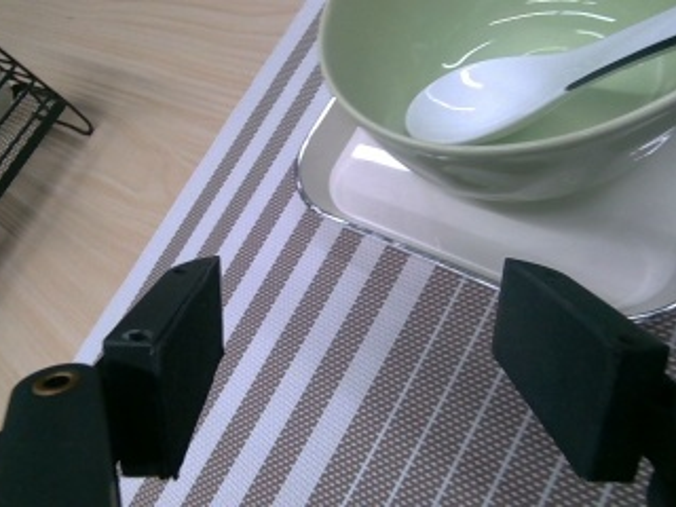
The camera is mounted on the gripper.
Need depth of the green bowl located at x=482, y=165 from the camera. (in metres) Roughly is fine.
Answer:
0.12
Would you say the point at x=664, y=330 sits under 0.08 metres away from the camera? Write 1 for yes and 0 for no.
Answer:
0
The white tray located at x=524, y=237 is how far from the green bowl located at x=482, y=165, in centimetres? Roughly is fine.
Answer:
6
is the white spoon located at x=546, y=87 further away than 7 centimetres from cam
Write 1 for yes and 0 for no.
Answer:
1
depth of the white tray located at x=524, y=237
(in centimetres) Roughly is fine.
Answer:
17
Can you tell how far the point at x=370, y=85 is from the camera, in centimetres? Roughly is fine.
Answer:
16
